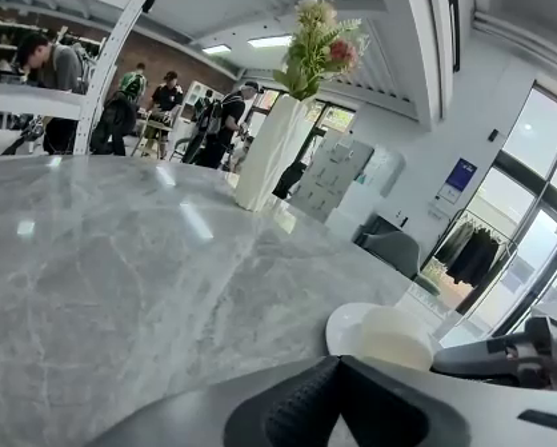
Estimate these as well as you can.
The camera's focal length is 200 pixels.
ok so the spot at (480, 99) and the spot at (497, 322), which one is further away from the camera in this shot spot at (480, 99)
Which one is closer to the lens, the spot at (520, 246) or the spot at (328, 330), in this image? spot at (328, 330)
From where the camera sits, does the spot at (409, 208) lie nearer than the spot at (308, 252)? Write 1 for yes and 0 for no. 0
From this vantage point, how far off is the spot at (255, 87) in cm? 254
